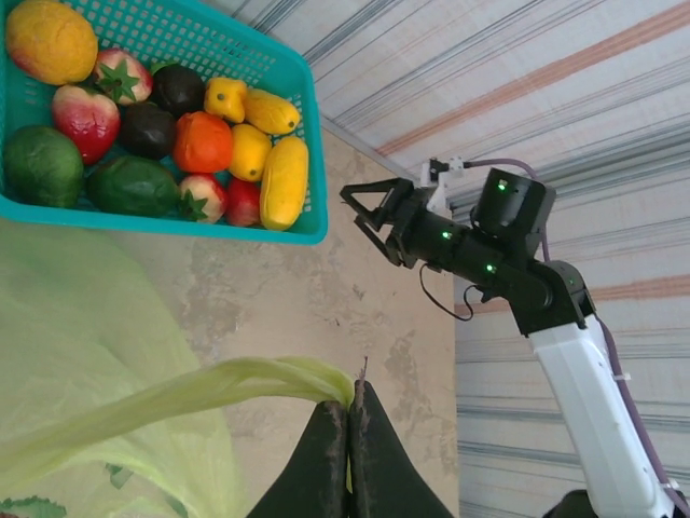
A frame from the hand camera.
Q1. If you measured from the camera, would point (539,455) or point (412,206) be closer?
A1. point (412,206)

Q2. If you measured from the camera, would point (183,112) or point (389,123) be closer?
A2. point (183,112)

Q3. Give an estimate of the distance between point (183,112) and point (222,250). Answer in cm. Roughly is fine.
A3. approx 17 centimetres

